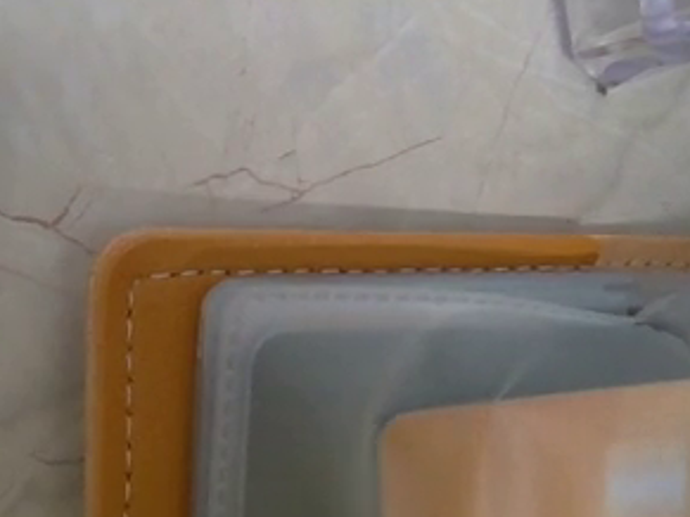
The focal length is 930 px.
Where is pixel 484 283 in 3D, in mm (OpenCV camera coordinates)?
(14, 3, 95)

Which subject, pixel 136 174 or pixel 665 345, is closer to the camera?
pixel 136 174

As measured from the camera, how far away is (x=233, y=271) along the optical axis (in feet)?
0.279

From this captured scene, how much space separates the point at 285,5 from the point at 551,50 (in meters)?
0.032

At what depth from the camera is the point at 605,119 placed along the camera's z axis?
0.110m

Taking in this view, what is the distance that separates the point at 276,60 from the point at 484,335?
33mm

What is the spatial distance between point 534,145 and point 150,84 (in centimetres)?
4.4

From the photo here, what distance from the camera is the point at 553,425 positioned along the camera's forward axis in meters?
0.098

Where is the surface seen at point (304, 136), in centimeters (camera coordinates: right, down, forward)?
(-0.4, -1.2, 9.3)

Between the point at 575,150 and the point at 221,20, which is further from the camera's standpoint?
the point at 575,150

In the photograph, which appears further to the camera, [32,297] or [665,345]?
[665,345]

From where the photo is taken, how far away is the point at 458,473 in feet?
0.308

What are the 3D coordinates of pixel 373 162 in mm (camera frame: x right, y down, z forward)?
(3, -10, 97)

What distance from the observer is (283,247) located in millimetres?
88

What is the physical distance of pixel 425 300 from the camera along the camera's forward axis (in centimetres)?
9.0

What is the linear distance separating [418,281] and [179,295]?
0.077ft

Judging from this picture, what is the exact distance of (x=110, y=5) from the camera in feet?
0.269

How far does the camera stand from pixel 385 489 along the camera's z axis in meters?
0.090

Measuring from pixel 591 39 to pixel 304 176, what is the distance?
37 mm

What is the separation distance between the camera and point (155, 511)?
0.082 m
